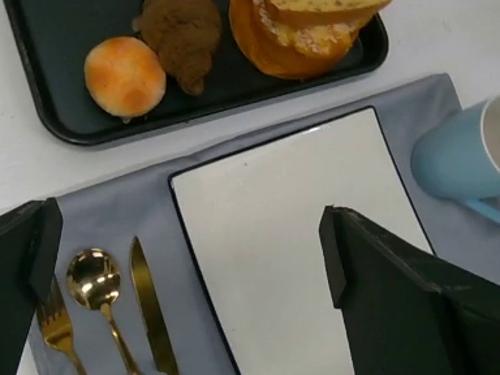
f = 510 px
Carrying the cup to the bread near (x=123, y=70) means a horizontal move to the left in the frame.
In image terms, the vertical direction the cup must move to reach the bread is up.
